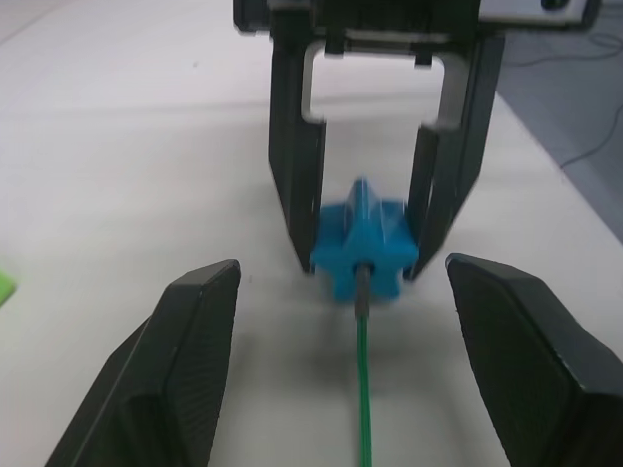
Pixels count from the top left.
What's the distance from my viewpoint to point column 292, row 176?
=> Point column 292, row 176 appears at a camera distance of 116 mm.
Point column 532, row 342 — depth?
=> Point column 532, row 342 sits 62 mm from the camera.
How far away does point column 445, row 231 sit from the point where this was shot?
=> In camera coordinates, point column 445, row 231 has a depth of 118 mm.
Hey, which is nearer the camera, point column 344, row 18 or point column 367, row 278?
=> Checking point column 344, row 18 against point column 367, row 278, the one with less depth is point column 344, row 18.
